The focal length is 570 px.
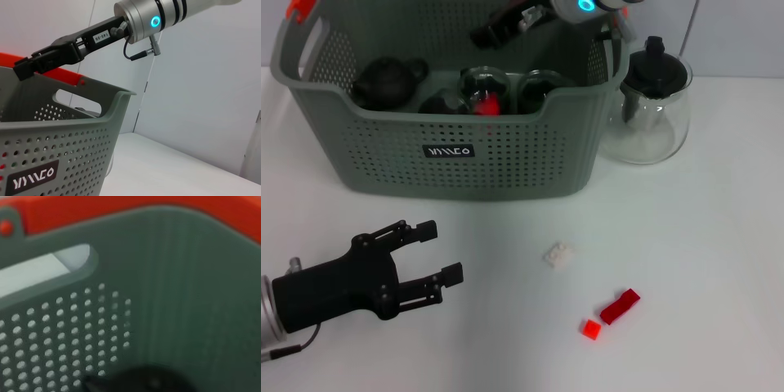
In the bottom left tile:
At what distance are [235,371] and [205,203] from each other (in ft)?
0.404

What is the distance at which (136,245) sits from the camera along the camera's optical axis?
0.376 m

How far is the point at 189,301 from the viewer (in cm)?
40.0

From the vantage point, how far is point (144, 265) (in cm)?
39.1

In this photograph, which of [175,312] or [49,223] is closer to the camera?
[49,223]

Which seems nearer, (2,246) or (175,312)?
(2,246)

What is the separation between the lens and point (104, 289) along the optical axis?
38.8cm

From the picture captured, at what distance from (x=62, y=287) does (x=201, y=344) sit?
0.115m

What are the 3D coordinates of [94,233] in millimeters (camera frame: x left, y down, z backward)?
(22, -37, -355)

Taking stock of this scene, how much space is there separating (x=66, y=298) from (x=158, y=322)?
83mm

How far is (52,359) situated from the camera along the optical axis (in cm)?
39.6

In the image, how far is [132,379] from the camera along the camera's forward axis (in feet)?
1.358

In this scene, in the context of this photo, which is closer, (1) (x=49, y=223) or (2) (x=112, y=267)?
(1) (x=49, y=223)

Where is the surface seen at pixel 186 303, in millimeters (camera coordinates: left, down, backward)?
(-39, 6, -402)

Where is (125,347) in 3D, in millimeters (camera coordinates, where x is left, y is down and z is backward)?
(4, 41, -435)

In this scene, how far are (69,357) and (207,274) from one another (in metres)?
0.113

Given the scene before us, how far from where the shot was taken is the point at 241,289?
1.183 feet

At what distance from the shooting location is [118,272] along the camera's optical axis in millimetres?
386

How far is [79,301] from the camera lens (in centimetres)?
38.0

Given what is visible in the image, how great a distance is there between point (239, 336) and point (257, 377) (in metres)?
0.030

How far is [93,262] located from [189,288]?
0.227 ft
